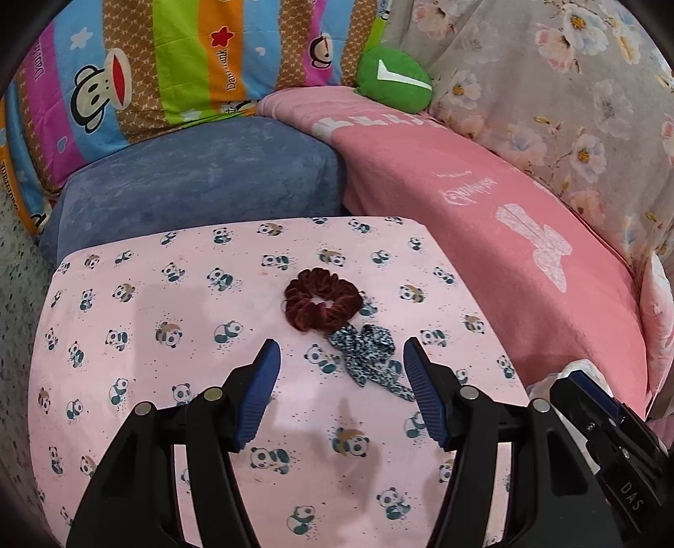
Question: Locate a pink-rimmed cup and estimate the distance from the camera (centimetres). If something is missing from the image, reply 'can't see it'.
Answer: can't see it

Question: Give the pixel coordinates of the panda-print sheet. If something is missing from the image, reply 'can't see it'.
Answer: [177, 295]

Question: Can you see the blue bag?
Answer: nope

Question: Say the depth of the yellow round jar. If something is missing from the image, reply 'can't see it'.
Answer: can't see it

